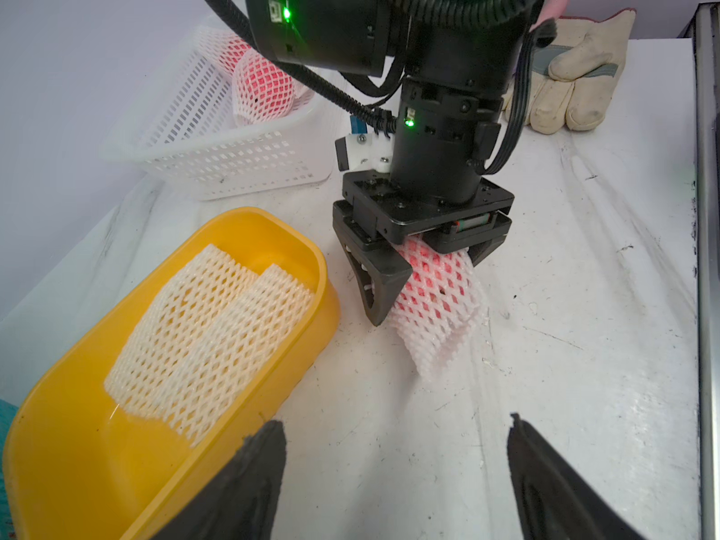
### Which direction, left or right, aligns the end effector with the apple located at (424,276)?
Right.

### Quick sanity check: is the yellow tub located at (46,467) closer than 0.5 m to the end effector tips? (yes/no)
Yes.

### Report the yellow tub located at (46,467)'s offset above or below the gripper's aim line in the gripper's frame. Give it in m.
0.133 m down.

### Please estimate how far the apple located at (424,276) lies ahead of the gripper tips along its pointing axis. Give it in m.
0.104 m.

